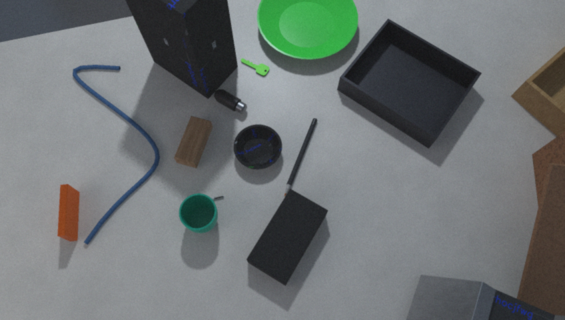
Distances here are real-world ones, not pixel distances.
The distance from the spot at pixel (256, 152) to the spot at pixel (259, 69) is 14.2 cm.
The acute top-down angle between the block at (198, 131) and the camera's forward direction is 15°.
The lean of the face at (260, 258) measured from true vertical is 90°.
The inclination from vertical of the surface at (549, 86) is 90°.
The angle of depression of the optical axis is 69°.
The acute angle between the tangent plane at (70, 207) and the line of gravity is 0°.
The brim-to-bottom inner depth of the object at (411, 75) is 3.3 cm.
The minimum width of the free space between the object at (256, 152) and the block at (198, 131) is 4.3 cm.
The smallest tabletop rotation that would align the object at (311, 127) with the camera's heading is 20°.
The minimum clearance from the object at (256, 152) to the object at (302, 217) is 4.6 cm.
